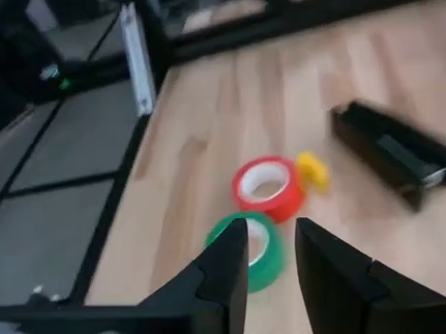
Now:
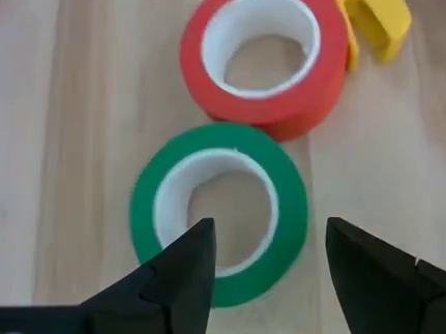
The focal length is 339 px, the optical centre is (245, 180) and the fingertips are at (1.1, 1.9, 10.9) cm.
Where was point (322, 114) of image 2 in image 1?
[294, 209]
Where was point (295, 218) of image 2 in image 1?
[279, 254]
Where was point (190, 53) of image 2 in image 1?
[236, 185]
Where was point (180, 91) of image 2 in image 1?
[230, 203]
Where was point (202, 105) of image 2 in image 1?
[239, 205]
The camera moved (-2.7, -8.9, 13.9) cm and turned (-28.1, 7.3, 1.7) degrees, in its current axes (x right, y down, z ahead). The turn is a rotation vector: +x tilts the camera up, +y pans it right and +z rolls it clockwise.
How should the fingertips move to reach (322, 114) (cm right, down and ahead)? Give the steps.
Match in image 1: (294, 209)
Lens distortion: small
Corrected for the turn = (294, 209) rotated by (28.1, -7.3, -1.7) degrees = (250, 34)
Disparity in y = 34 − 114 = -80 px
Pixels from centre = 34 − 180 = -146 px
Depth = (focal length × move down − pixels from centre × move ahead) ÷ disparity = (339 × (-8.9) − (-146) × 13.9) ÷ (-80) = (-3017.1 − (-2029.4)) ÷ (-80) = -987.7 ÷ (-80) = 12.3 cm
Right of the camera = (x − centre x) × depth ÷ focal length = (322 − 245) × 12.3 ÷ 339 = 2.8 cm
Down from the camera = (y − centre y) × depth ÷ focal length = (114 − 180) × 12.3 ÷ 339 = -2.4 cm
Offset = (right, down, depth) − fingertips = (2.8, -2.4, 12.3) − (1.1, 1.9, 10.9) = (1.7, -4.3, 1.4) cm
If I closed now, would that point be between the fingertips? no
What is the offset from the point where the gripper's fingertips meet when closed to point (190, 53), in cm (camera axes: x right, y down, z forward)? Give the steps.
Match in image 1: (236, 185)
Lens distortion: small
Corrected for the turn = (236, 185) rotated by (28.1, -7.3, -1.7) degrees = (185, 5)
Disparity in y = 5 − 53 = -48 px
Pixels from centre = 5 − 180 = -175 px
Depth = (focal length × move down − pixels from centre × move ahead) ÷ disparity = (339 × (-8.9) − (-175) × 13.9) ÷ (-48) = (-3017.1 − (-2432.5)) ÷ (-48) = -584.6 ÷ (-48) = 12.2 cm
Right of the camera = (x − centre x) × depth ÷ focal length = (190 − 245) × 12.2 ÷ 339 = -2.0 cm
Down from the camera = (y − centre y) × depth ÷ focal length = (53 − 180) × 12.2 ÷ 339 = -4.6 cm
Offset = (right, down, depth) − fingertips = (-2.0, -4.6, 12.2) − (1.1, 1.9, 10.9) = (-3.1, -6.5, 1.3) cm
If I closed now, would that point be between the fingertips? no
